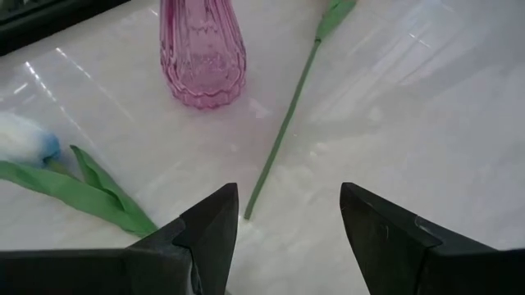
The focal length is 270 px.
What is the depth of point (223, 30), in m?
0.186
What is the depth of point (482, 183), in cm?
21.6
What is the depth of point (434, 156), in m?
0.224
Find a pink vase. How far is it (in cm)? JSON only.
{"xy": [203, 52], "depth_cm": 18.6}
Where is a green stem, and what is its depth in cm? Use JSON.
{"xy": [287, 120], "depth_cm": 22.9}
